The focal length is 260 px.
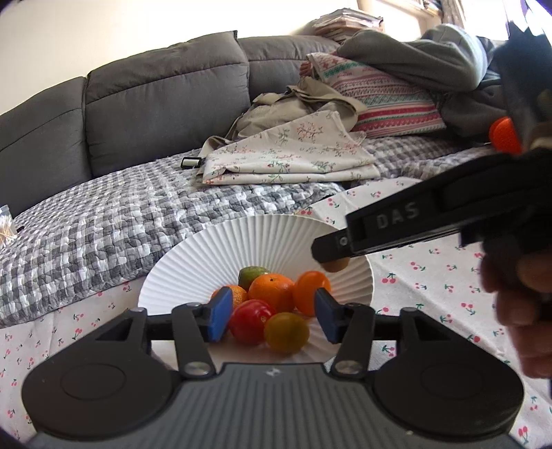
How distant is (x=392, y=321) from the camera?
0.291 feet

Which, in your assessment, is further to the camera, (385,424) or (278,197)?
(278,197)

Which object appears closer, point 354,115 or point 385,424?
point 385,424

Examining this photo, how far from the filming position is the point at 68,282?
25.7cm

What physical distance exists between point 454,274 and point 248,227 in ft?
0.81

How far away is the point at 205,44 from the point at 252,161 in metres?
0.64

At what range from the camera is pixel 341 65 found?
22.23 inches

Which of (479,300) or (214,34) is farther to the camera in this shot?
(214,34)

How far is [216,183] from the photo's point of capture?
38.2 cm

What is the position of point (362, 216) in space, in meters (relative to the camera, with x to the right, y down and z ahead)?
(0.035, -0.006, 0.096)

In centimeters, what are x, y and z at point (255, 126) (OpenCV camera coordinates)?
(-4.3, -26.2, 60.7)

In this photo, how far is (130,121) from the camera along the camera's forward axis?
0.65m

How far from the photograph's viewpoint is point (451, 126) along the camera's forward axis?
1.584 ft

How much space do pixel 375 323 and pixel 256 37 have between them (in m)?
1.11

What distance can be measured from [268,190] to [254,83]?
24.27 inches

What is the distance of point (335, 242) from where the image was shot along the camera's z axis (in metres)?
0.13

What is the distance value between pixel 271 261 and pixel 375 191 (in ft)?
0.70

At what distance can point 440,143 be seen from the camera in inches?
20.83

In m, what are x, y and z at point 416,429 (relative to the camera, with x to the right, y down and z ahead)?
(0.030, 0.042, 0.035)

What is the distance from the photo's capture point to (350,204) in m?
0.36

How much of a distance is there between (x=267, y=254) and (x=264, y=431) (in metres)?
0.24

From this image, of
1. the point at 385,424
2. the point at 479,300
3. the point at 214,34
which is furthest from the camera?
the point at 214,34

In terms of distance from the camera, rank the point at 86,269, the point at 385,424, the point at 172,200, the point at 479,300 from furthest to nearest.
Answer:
the point at 172,200 > the point at 86,269 > the point at 479,300 > the point at 385,424
